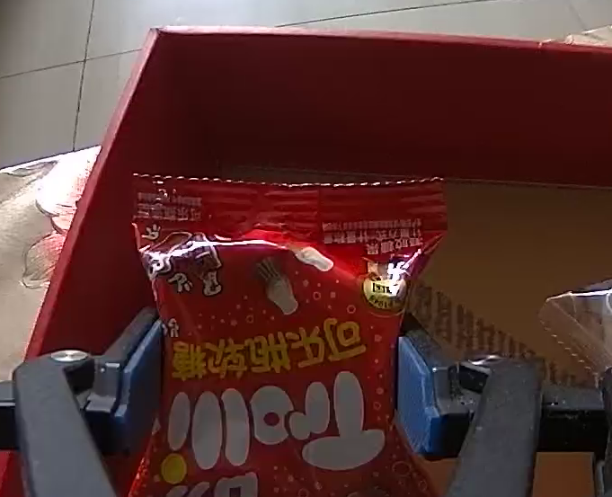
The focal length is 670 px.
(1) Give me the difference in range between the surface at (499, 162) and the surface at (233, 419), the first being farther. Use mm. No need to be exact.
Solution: 115 mm
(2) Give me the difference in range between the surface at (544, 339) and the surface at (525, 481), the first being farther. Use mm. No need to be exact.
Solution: 150 mm
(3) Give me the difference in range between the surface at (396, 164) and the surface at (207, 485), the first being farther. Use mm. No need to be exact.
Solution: 127 mm
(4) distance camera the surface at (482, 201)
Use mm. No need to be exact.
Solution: 252 mm
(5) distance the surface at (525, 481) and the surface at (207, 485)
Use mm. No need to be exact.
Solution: 76 mm
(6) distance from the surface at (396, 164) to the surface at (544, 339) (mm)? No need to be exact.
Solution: 88 mm
